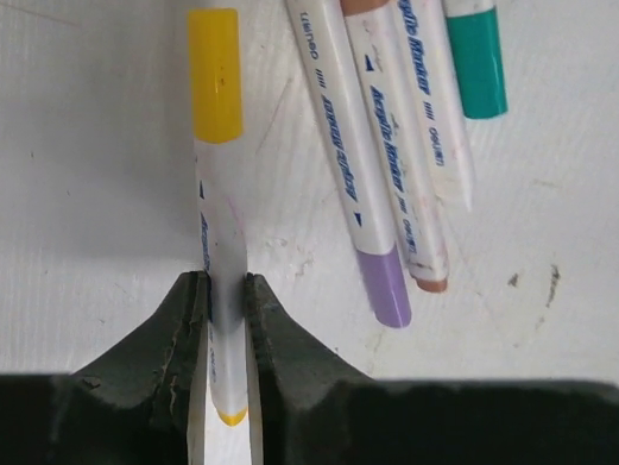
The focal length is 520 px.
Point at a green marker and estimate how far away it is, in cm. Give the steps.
Position in the image: (477, 5)
Edges: (448, 27), (497, 18)
Size in pixels = √((497 - 448)² + (27 - 18)²) = 50 px
Actual size ≈ 1.3 cm
Distance = focal length × actual size / size in pixels = 520 × 1.3 / 50 = 13.5 cm
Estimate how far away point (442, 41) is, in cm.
13.9
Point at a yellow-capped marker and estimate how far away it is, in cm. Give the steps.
Position in the image: (214, 56)
Edges: (211, 10), (218, 143)
Size in pixels = √((218 - 211)² + (143 - 10)²) = 133 px
Actual size ≈ 3.0 cm
Distance = focal length × actual size / size in pixels = 520 × 3.0 / 133 = 11.7 cm
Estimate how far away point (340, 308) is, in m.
0.179
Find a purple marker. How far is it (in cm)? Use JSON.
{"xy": [316, 19], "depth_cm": 13.5}
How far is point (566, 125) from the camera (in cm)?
16.1
